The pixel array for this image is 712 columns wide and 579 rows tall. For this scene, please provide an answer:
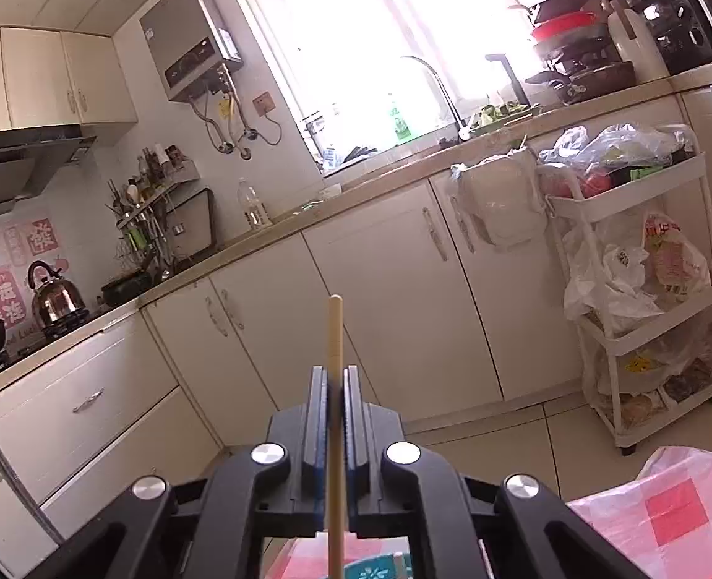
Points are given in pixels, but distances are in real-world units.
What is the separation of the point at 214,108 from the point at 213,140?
0.150 meters

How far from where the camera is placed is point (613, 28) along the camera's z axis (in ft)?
2.373

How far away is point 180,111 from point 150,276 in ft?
2.666

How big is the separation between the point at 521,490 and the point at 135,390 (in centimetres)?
140.9

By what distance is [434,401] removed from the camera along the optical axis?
111.0 centimetres

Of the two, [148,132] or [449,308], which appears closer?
[449,308]

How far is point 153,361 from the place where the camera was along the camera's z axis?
1.279 m

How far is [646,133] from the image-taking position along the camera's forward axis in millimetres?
499

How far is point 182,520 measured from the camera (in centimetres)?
6.2

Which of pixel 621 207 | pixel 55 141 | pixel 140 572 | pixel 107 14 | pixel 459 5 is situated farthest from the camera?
pixel 107 14

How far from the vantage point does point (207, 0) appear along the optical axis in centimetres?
126.8

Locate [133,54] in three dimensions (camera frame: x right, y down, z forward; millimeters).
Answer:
(-1209, -1306, 1534)

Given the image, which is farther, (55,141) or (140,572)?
(55,141)

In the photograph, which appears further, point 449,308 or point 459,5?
point 459,5

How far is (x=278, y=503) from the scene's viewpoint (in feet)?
0.226

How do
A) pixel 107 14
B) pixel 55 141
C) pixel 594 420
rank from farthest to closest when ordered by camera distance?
pixel 107 14
pixel 55 141
pixel 594 420

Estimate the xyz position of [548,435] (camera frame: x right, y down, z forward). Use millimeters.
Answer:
(545, 407, 916)

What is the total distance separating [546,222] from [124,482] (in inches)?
56.27

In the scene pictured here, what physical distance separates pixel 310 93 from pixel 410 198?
0.903 metres

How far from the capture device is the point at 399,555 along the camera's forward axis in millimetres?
178

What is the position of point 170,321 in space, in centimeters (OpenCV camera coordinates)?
(-68.2, 12.1, 128.2)

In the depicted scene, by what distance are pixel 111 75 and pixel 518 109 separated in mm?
1987

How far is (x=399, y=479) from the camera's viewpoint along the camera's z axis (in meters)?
0.076
